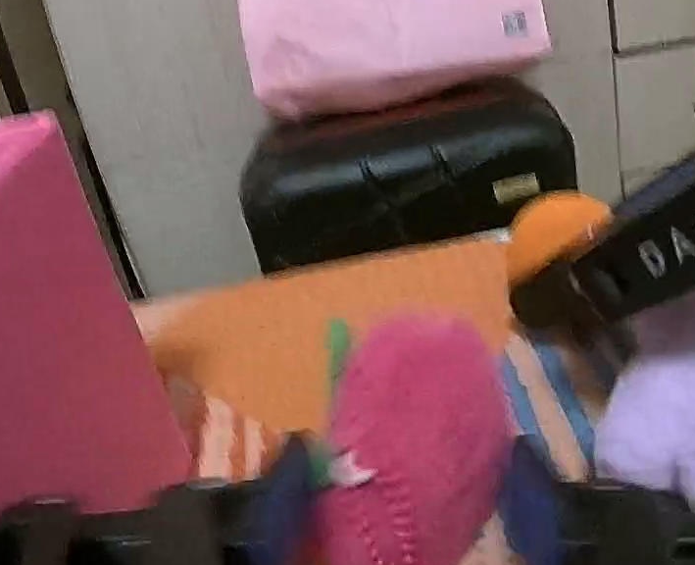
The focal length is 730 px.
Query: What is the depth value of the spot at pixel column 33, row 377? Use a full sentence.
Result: The distance between the lens and the spot at pixel column 33, row 377 is 136 mm.
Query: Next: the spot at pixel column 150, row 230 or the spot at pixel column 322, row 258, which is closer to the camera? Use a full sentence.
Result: The nearer to the camera, of the spot at pixel column 150, row 230 and the spot at pixel column 322, row 258, is the spot at pixel column 322, row 258.
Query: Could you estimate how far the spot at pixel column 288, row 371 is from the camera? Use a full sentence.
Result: The z-distance from the camera to the spot at pixel column 288, row 371 is 238 mm.
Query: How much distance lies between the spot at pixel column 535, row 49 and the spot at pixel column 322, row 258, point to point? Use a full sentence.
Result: The direct distance between the spot at pixel column 535, row 49 and the spot at pixel column 322, row 258 works out to 308 mm.
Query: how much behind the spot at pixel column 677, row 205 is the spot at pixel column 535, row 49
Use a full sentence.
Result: In this image, the spot at pixel column 535, row 49 is behind the spot at pixel column 677, row 205 by roughly 573 mm.
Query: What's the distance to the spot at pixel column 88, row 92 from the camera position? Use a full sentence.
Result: The spot at pixel column 88, row 92 is at a depth of 851 mm.
